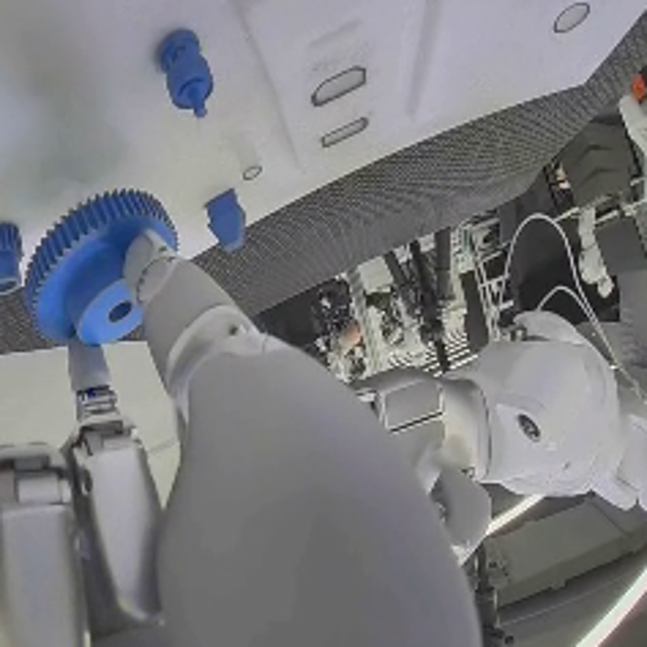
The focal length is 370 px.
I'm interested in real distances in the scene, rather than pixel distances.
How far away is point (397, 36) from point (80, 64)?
0.12 metres

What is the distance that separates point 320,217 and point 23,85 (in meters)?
0.28

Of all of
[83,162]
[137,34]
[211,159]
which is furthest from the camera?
[211,159]

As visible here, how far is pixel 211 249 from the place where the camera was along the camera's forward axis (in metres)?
0.29

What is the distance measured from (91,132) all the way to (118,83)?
0.86 inches

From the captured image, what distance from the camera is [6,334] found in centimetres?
21.3

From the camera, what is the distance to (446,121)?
23.4cm

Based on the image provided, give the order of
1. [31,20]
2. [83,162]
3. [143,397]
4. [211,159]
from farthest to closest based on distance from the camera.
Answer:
[143,397], [211,159], [83,162], [31,20]

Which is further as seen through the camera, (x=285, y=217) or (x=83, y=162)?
(x=285, y=217)

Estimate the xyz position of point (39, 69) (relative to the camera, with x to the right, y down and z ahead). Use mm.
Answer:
(-71, -62, 75)

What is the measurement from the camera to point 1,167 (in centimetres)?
9.2

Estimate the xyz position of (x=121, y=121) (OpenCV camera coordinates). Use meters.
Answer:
(-0.067, -0.062, 0.114)

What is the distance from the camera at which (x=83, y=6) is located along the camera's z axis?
69 mm

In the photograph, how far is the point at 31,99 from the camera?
8.0 centimetres

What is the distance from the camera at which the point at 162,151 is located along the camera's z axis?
144 mm

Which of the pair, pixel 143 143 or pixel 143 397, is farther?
pixel 143 397

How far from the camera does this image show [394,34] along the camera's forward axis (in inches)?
5.46

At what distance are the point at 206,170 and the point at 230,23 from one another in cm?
8.0

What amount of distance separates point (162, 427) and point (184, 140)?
108.1 cm

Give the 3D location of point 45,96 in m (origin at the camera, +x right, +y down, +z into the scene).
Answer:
(-0.076, -0.060, 0.083)

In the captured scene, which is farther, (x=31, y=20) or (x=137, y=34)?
(x=137, y=34)

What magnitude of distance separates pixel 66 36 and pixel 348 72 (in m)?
0.11

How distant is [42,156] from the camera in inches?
4.04
